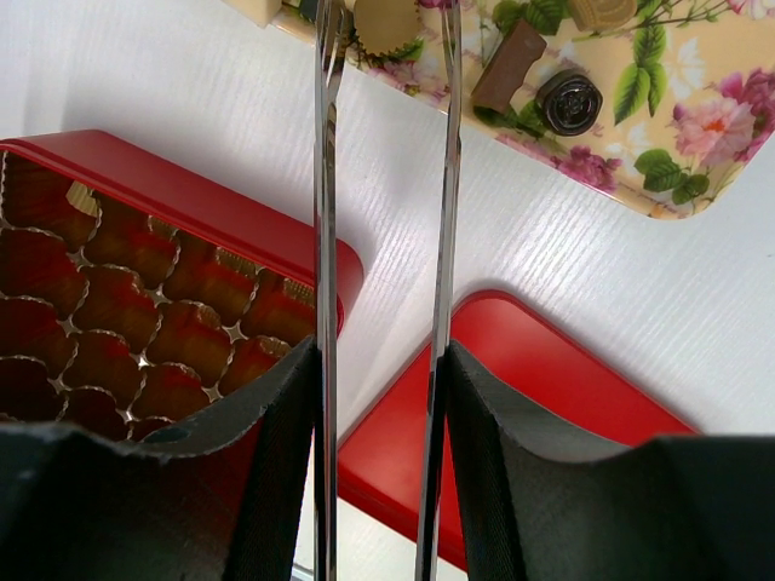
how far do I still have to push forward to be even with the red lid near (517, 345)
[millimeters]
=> 66
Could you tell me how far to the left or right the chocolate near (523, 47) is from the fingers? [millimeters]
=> right by 58
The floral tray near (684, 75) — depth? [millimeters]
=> 207
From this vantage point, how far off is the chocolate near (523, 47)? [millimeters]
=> 197
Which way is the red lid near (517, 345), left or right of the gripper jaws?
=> right
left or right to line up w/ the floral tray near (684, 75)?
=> right
